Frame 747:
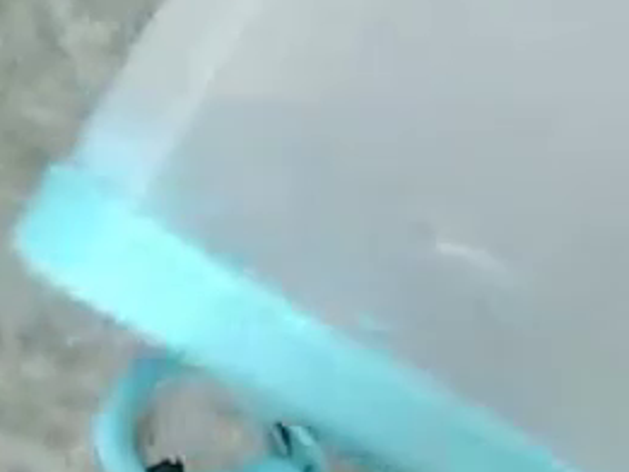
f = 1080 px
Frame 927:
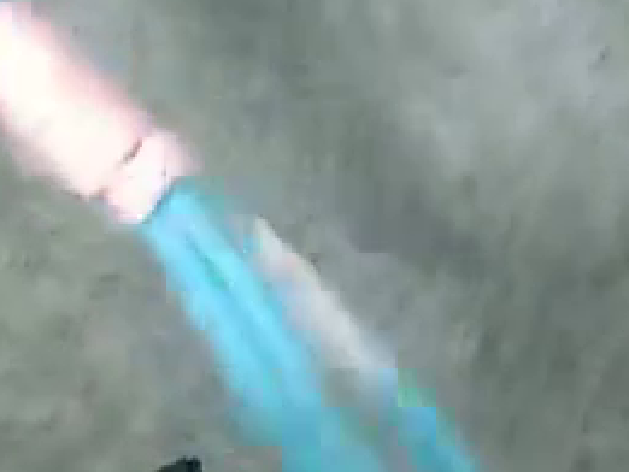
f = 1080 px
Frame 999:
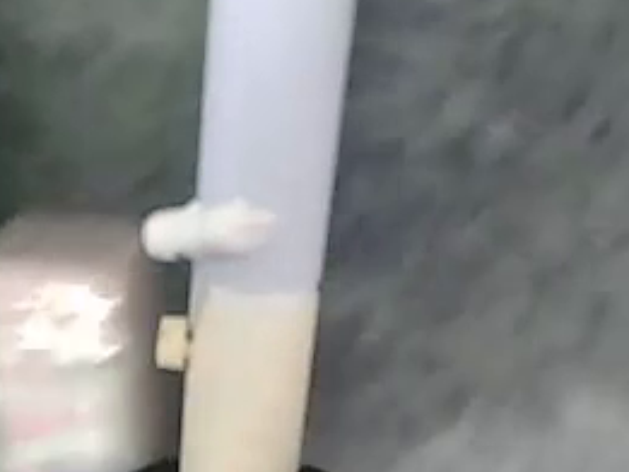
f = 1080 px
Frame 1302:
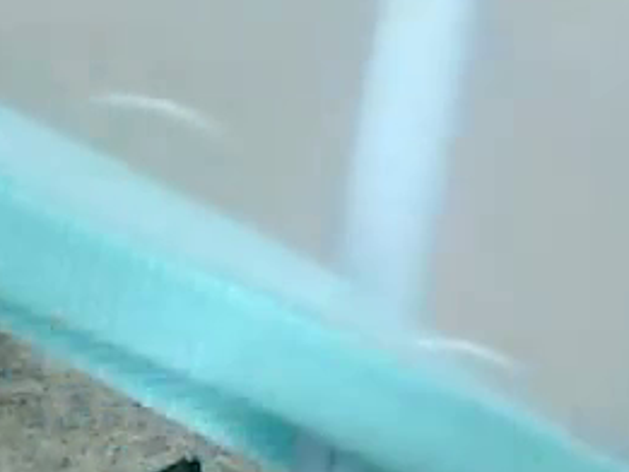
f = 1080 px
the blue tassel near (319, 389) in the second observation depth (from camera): 23.7 centimeters
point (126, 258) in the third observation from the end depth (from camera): 22.7 centimeters
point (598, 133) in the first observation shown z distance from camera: 16.5 centimeters
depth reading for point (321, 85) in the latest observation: 18.8 centimeters
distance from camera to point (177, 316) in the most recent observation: 12.2 centimeters
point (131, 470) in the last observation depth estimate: 23.6 centimeters
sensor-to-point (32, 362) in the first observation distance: 16.9 centimeters
